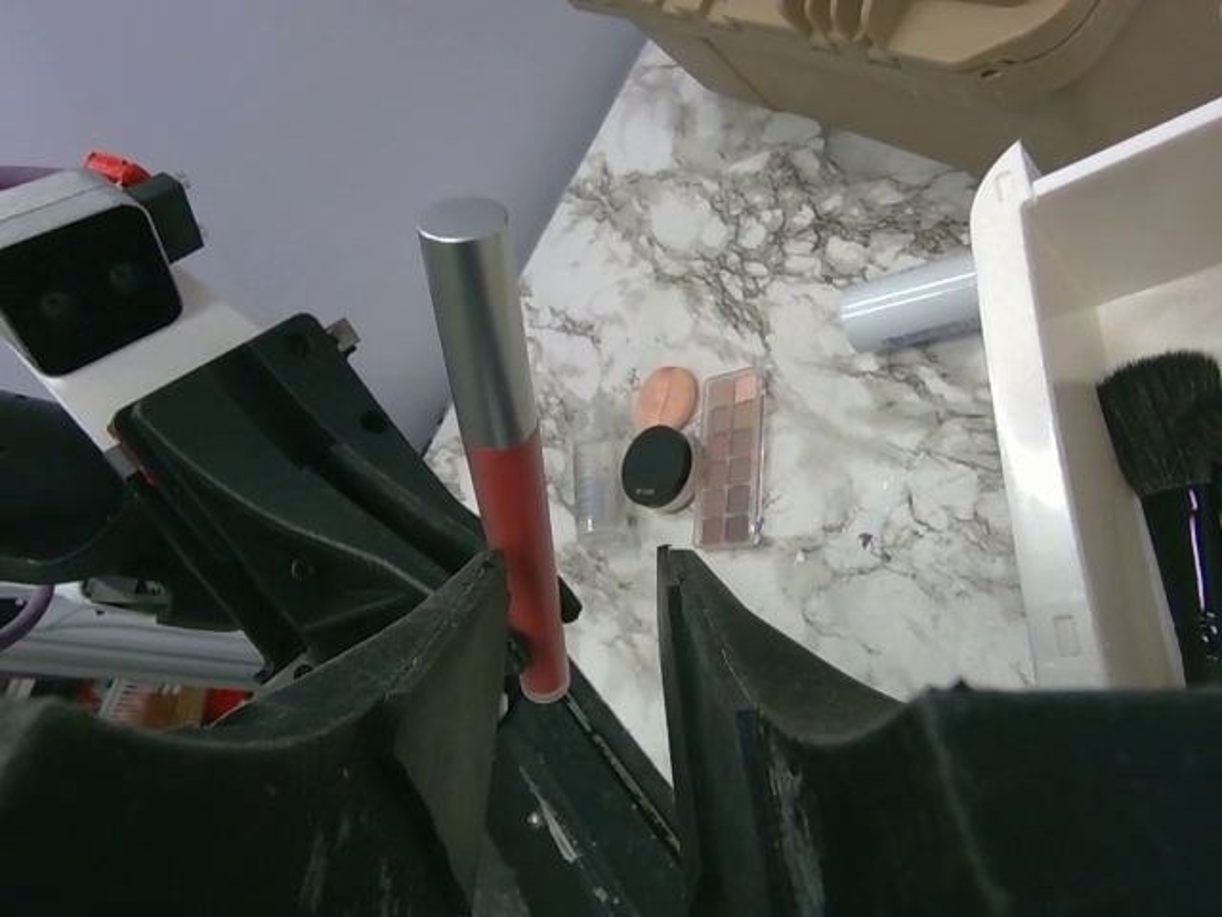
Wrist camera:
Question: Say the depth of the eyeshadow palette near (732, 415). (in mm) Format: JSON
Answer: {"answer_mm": 549}

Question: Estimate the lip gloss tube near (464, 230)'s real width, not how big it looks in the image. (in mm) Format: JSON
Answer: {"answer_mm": 13}

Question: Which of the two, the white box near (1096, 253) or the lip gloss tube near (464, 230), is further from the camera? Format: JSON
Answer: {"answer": "white box"}

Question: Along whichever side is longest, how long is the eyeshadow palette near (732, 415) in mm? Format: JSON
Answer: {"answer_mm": 130}

